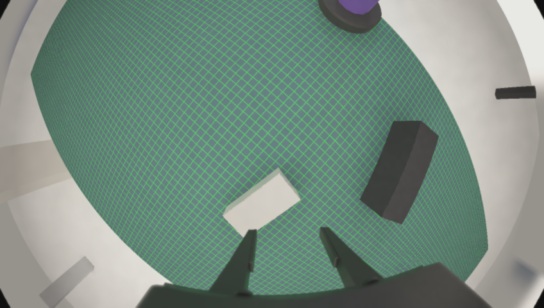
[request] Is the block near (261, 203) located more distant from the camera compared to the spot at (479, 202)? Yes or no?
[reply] no
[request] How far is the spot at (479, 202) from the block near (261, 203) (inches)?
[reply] 20.7 in
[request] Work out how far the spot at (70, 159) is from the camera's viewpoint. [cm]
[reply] 20.9 cm
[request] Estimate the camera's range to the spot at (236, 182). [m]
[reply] 0.222 m
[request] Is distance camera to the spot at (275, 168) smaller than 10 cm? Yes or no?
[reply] no
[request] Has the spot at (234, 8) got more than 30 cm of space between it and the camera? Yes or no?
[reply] no
